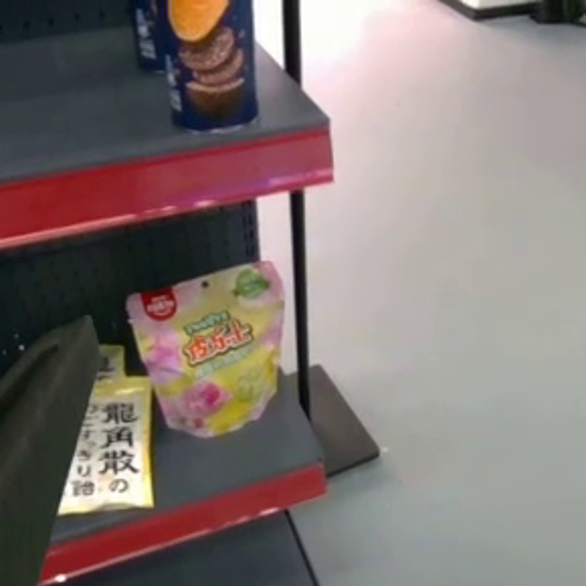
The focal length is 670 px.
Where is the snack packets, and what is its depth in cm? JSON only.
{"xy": [201, 348], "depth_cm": 75.0}
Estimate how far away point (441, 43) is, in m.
2.940
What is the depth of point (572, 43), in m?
2.998
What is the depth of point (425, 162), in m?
2.248
